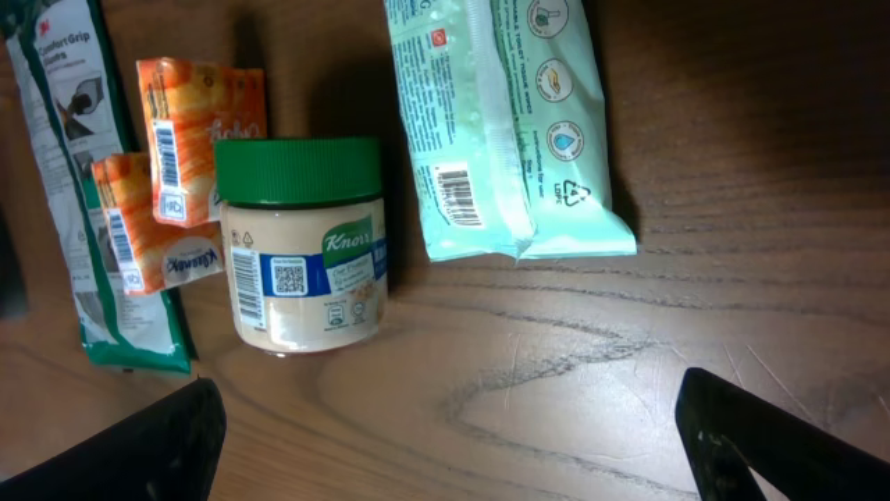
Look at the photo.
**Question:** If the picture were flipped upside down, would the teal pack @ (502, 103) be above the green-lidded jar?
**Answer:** no

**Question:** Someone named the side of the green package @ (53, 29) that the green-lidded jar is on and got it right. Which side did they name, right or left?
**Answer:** right

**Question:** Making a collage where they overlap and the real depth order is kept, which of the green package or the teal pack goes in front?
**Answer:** the teal pack

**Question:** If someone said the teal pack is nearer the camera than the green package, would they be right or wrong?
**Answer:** right

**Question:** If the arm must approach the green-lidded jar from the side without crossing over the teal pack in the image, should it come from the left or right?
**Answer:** left

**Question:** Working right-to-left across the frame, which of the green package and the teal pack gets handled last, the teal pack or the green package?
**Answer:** the green package

